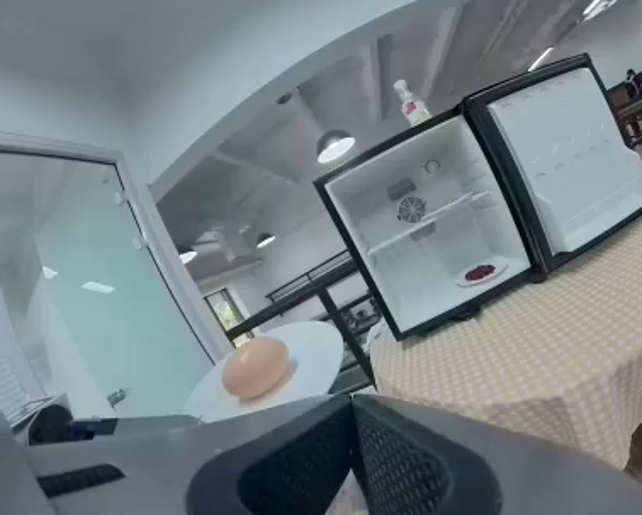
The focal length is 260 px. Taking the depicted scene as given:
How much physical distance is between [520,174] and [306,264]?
5.052 m

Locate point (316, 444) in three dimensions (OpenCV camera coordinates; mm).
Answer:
(-3, 67, 80)

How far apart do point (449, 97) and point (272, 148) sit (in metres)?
3.222

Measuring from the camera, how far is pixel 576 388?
23.1 centimetres

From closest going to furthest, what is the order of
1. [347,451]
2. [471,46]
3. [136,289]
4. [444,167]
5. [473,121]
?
[347,451] → [473,121] → [444,167] → [136,289] → [471,46]

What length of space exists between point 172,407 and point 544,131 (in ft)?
7.548

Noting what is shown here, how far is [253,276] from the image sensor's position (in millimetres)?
5476

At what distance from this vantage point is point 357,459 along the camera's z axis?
0.091m

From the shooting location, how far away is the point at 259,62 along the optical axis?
4.638ft

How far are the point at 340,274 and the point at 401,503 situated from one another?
4.432ft

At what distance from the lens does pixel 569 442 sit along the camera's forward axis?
234 millimetres

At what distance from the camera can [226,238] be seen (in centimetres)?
475.0

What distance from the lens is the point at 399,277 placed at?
0.811m

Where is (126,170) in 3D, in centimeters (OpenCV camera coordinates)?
(-137.6, -61.7, 158.1)

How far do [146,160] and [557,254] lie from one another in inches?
91.91

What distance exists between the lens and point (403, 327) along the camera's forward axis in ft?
2.048

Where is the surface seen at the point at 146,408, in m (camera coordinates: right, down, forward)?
(-1.288, 1.058, 1.523)

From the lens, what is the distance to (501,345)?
417 millimetres

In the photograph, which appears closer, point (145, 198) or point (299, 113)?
point (145, 198)

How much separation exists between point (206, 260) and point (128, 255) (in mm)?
3273

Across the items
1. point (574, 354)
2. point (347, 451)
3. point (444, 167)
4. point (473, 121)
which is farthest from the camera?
point (444, 167)

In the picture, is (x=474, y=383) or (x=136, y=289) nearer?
(x=474, y=383)

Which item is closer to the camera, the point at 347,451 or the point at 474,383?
the point at 347,451
